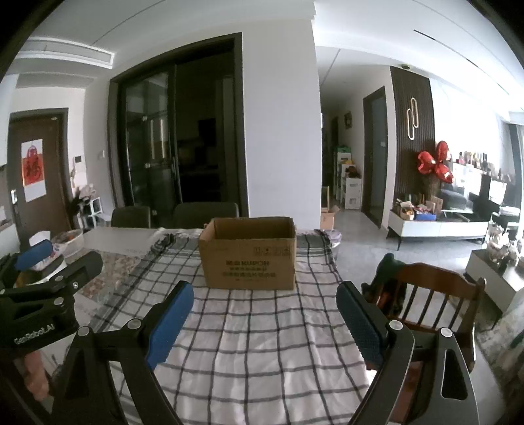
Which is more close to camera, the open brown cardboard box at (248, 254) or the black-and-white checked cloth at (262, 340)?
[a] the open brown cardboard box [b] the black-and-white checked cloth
[b] the black-and-white checked cloth
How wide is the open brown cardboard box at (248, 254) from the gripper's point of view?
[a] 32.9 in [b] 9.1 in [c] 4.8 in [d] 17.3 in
[b] 9.1 in
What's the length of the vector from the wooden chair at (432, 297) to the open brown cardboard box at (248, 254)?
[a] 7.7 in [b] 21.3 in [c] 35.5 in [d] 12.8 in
[b] 21.3 in
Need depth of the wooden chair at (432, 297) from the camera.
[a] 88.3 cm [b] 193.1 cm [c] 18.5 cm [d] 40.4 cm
[d] 40.4 cm
